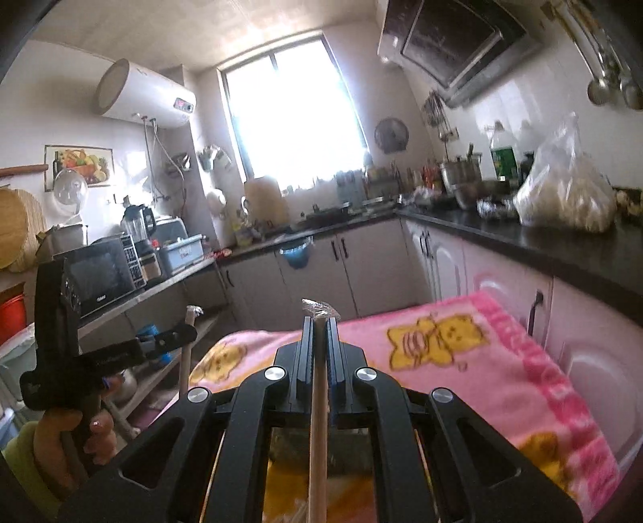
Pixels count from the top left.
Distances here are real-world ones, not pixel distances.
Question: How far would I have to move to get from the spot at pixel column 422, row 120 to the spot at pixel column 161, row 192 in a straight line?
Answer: 2.20 meters.

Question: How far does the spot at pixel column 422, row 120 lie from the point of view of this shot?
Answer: 1.70 meters.

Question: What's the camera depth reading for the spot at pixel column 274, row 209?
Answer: 2.02 meters.

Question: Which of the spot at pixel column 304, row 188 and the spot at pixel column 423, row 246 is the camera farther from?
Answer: The spot at pixel column 304, row 188.

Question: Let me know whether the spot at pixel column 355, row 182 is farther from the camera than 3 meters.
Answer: No.

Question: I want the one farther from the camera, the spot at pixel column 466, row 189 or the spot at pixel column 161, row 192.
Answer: The spot at pixel column 161, row 192.

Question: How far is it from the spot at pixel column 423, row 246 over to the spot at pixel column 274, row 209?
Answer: 1.32 meters.

